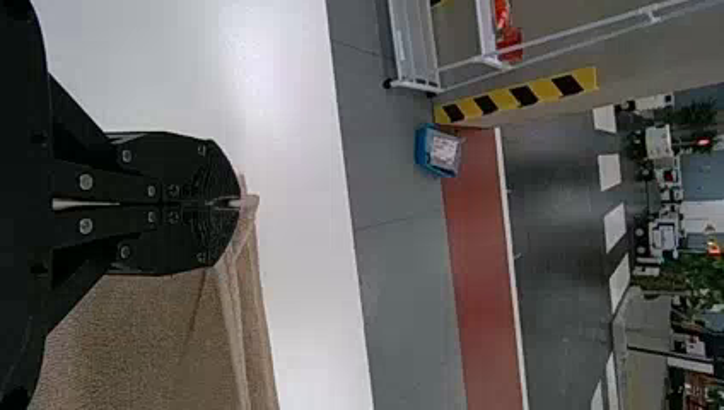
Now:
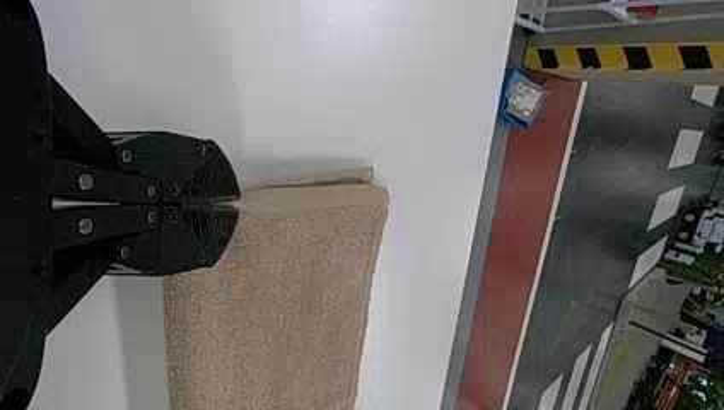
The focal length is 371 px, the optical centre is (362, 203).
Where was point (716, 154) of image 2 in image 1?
[637, 171]
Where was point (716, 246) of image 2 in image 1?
[672, 253]
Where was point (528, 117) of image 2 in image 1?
[452, 165]
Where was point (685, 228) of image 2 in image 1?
[640, 242]
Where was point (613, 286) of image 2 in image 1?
[597, 313]
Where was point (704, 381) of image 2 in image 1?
[723, 394]
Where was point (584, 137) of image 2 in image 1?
[514, 177]
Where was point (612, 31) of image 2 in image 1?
[495, 79]
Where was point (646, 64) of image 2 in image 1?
[532, 98]
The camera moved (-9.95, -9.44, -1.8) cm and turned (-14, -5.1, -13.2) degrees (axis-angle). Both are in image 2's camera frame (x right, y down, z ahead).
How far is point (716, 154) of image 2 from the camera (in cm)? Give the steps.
Match in image 1: (637, 171)
Lens distortion: small
Corrected for the turn = (637, 171) rotated by (14, 5.1, 13.2) degrees = (713, 147)
Shift in y = 147 - 154 = -7 px, too small to triangulate
Depth by eye ≈ 789.0 cm
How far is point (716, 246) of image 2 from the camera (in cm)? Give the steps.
Match in image 1: (672, 253)
Lens distortion: small
Corrected for the turn = (672, 253) rotated by (14, 5.1, 13.2) degrees = (712, 240)
Shift in y = 240 - 246 = -6 px, too small to triangulate
Depth by eye ≈ 712.7 cm
